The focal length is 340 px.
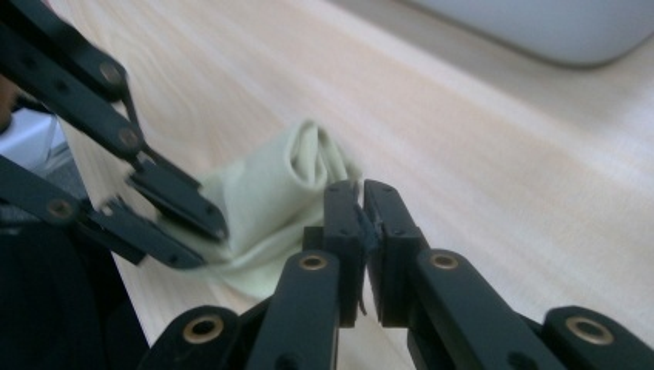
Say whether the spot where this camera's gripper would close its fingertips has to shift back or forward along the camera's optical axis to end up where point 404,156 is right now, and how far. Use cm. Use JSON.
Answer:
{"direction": "forward", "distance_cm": 5.5}

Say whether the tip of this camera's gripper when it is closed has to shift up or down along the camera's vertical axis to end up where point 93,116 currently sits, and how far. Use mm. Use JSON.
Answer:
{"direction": "up", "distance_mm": 29}

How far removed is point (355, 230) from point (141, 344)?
221 millimetres

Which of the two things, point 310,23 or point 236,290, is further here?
point 310,23

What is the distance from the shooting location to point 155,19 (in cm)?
29.0

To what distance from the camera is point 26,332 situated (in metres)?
0.229

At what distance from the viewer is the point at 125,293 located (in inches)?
9.83

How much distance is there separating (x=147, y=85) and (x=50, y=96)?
147 millimetres

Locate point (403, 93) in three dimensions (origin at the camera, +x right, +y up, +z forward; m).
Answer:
(0.044, 0.052, 0.191)

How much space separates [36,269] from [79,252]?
0.030 m

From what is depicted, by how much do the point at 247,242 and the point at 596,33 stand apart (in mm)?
184

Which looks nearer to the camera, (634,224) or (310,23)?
(634,224)

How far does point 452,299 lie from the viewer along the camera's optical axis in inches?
2.23

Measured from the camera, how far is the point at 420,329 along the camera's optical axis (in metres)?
0.068

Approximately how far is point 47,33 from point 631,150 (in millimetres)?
232

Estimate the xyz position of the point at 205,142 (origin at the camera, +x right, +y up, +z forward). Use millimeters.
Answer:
(-71, 25, 197)

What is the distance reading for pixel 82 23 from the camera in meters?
0.307

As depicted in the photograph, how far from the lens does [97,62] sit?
0.114 m

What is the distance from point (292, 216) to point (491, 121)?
0.115 meters

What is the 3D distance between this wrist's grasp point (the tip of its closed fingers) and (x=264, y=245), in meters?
0.038

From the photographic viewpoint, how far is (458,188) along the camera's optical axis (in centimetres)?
15.3

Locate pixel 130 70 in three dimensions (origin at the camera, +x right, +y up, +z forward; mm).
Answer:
(-149, 87, 253)

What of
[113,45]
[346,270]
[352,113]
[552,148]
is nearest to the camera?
[346,270]

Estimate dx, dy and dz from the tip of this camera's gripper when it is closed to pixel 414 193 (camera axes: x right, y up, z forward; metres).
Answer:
(0.032, 0.002, 0.043)

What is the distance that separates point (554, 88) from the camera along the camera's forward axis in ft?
0.572

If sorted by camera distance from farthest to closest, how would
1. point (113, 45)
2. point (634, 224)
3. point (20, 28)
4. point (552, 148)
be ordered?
point (113, 45) → point (552, 148) → point (634, 224) → point (20, 28)

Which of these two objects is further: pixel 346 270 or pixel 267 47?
pixel 267 47
